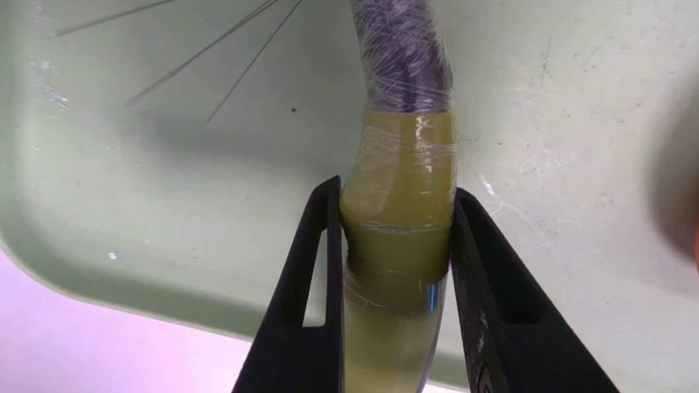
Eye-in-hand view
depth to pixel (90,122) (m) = 0.141
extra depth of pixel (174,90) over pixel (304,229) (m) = 0.028
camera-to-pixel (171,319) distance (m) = 0.164
